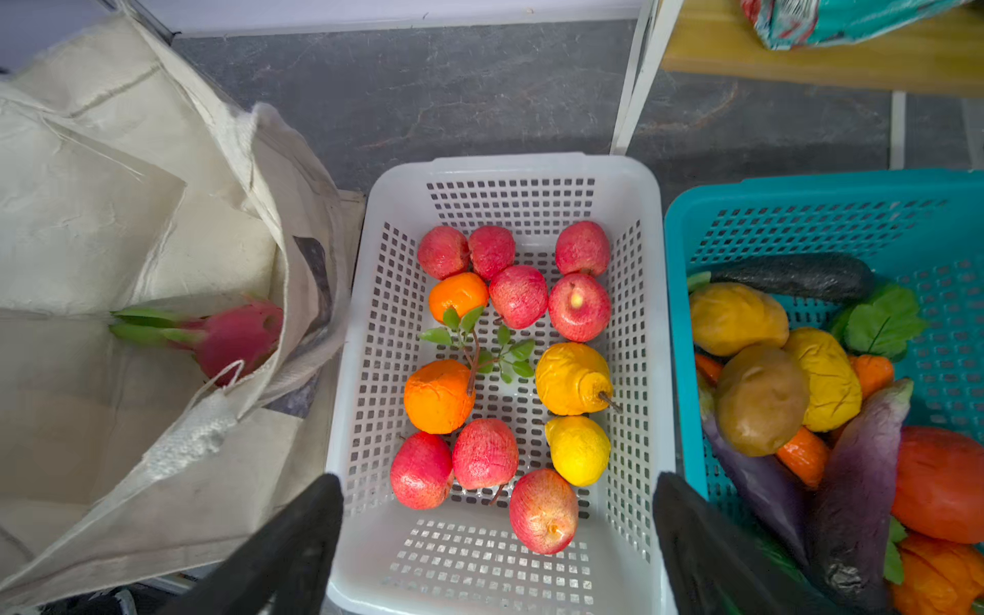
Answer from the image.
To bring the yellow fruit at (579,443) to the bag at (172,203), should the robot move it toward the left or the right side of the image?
left
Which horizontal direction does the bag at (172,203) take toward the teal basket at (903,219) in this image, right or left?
right
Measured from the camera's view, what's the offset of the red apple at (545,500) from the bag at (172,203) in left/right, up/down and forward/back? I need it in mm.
right: 368, down: 246, back: 64
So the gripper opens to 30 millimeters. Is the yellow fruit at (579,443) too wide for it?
yes
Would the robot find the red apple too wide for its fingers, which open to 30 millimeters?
yes
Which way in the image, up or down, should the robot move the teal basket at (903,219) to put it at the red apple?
down
